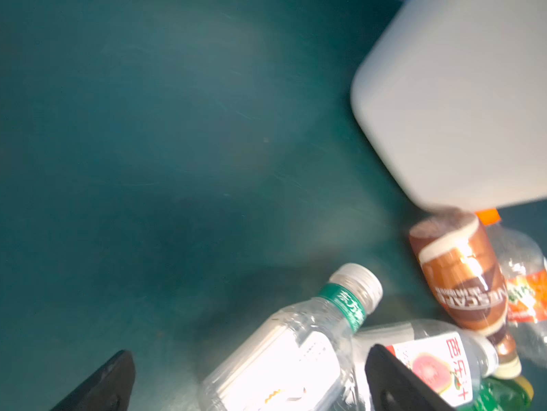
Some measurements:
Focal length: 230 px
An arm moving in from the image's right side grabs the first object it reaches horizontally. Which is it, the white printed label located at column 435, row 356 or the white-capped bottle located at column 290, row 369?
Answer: the white printed label
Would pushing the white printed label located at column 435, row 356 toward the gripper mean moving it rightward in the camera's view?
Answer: no
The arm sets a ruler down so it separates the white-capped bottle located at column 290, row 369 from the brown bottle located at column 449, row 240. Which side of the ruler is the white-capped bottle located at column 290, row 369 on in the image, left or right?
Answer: left
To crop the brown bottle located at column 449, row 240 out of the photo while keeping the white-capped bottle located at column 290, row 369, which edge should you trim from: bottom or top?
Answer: top
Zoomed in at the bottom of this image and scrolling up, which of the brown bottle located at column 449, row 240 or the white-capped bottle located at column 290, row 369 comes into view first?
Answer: the white-capped bottle
